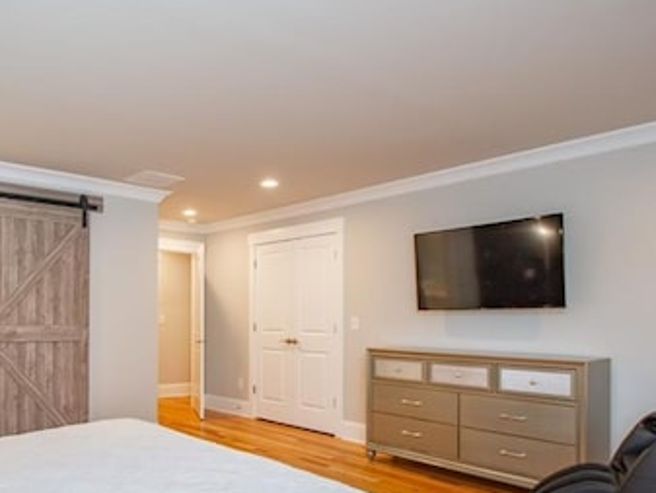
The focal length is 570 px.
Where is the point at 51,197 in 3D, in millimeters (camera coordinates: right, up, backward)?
(-2217, 401, -4280)

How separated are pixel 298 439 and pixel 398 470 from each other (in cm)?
122

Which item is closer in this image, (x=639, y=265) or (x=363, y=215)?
(x=639, y=265)

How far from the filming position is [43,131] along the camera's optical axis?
3.36m

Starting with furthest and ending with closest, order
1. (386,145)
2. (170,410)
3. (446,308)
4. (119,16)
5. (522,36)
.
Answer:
(170,410), (446,308), (386,145), (522,36), (119,16)

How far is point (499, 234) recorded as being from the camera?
4598mm

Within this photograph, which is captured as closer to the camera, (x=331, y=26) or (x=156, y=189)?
(x=331, y=26)

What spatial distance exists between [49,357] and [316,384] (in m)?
2.72

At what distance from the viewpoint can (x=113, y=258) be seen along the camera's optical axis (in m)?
4.69

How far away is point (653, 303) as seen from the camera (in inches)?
162

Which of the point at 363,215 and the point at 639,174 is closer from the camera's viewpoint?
the point at 639,174

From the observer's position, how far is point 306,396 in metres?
5.86

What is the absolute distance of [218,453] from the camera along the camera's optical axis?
2.32 m

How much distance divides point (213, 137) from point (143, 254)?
173 cm

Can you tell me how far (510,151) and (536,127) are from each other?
1.70ft

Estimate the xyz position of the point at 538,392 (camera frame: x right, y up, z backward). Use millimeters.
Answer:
(1364, -997, -4048)

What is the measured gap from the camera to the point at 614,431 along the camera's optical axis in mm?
4160

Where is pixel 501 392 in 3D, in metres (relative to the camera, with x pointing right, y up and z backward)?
(1.18, -1.04, -4.20)

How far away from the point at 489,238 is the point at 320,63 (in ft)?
7.82

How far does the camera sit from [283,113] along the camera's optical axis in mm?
3334

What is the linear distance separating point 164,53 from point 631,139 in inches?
123

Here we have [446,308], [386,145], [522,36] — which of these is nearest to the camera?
[522,36]

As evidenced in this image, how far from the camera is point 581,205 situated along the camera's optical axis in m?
4.43
